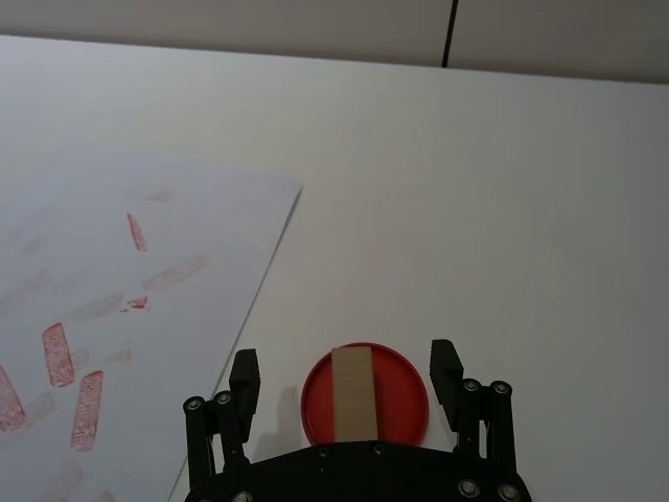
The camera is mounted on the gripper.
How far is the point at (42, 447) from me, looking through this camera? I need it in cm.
Looks like 21.3 centimeters.
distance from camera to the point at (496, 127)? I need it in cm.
The depth is 31.9 centimeters.
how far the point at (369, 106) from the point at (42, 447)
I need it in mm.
approx 315 millimeters
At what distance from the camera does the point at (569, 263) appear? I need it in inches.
Maybe 10.2 inches.
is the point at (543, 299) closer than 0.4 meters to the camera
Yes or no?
Yes.
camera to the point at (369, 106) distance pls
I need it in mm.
I'd say 340 millimeters.
